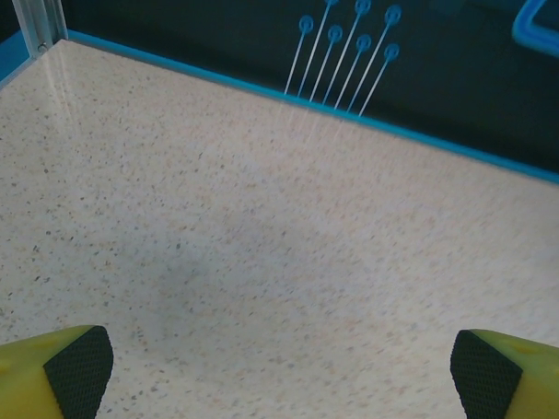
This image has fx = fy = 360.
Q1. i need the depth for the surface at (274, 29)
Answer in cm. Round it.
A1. 44 cm

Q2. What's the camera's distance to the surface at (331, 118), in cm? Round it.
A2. 48 cm

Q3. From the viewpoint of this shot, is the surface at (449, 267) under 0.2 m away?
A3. no

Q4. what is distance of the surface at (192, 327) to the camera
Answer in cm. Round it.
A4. 26 cm

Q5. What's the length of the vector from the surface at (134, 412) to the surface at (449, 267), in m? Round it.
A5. 0.30 m

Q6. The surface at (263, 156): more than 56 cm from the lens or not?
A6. no

